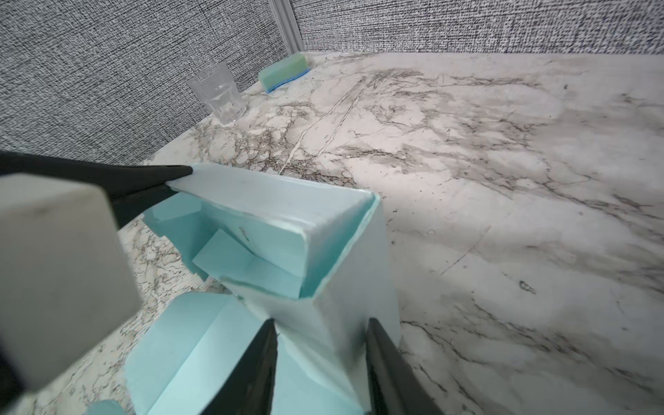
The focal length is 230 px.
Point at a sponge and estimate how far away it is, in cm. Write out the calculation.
Position in the image: (285, 73)
Opposite edges: (261, 83), (306, 59)
Size in pixels = √((306 - 261)² + (83 - 59)²) = 51 px
Physical size ≈ 11.3 cm
Distance = focal length · physical size / size in pixels = 230 · 11.3 / 51 = 51.0 cm
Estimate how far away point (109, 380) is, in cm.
20.3
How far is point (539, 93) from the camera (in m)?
0.24
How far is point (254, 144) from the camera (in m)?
0.40
